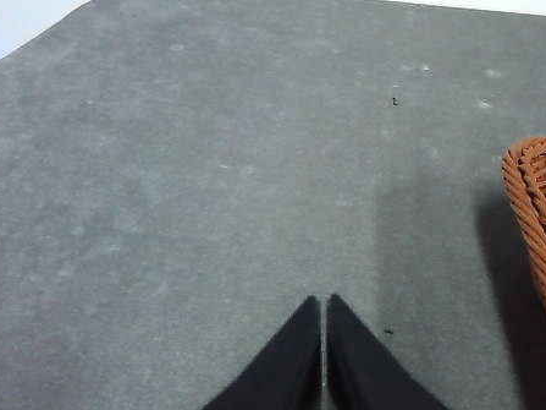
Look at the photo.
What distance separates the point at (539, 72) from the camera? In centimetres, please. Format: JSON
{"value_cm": 52.9}
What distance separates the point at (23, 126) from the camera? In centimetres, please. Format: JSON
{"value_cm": 42.4}
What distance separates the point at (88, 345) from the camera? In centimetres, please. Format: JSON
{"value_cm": 26.9}
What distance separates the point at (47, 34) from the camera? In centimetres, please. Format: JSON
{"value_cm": 57.3}
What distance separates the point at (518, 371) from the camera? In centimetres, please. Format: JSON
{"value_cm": 25.4}
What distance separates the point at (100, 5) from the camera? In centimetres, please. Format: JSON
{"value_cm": 66.3}
